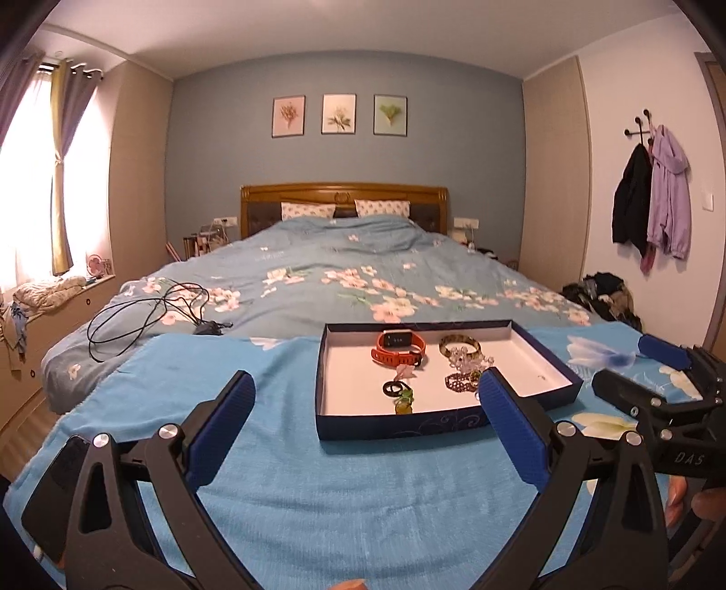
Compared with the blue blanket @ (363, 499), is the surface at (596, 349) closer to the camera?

no

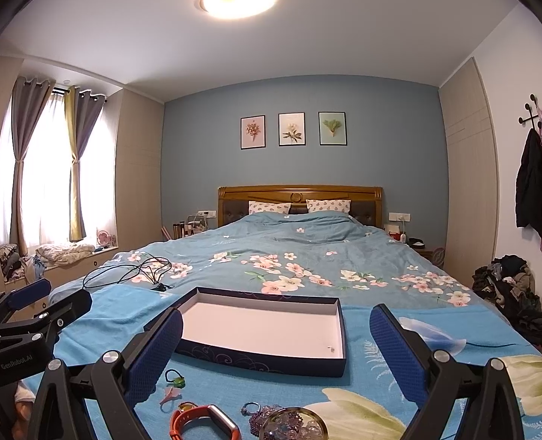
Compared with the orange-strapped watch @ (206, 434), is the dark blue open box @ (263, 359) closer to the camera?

no

